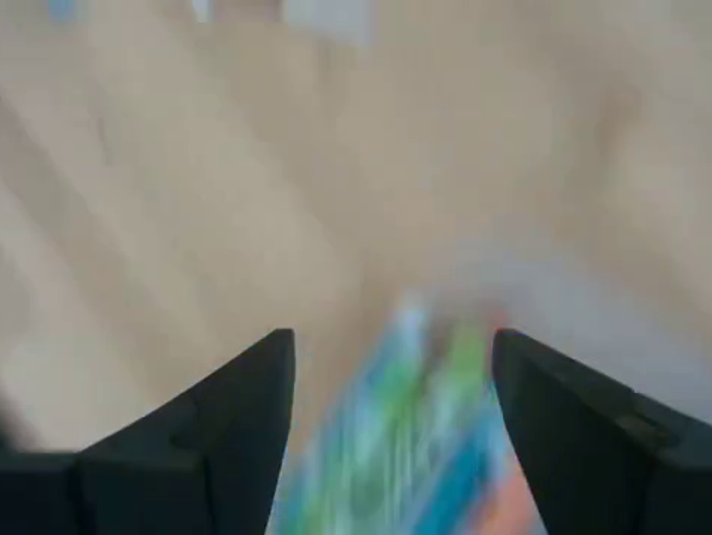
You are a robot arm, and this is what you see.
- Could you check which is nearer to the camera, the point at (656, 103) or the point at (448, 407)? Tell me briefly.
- The point at (448, 407), it seems.
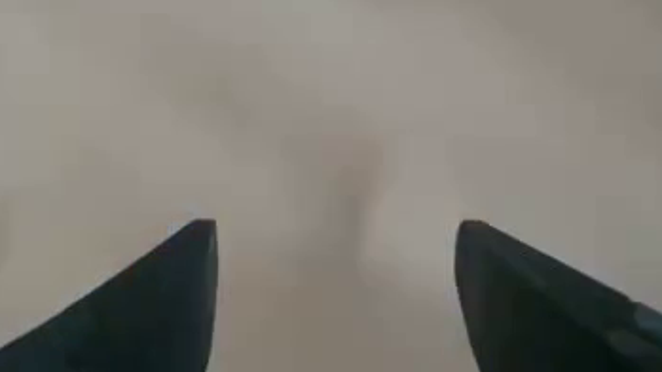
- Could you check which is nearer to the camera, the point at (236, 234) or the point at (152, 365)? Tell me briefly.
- The point at (152, 365), it seems.
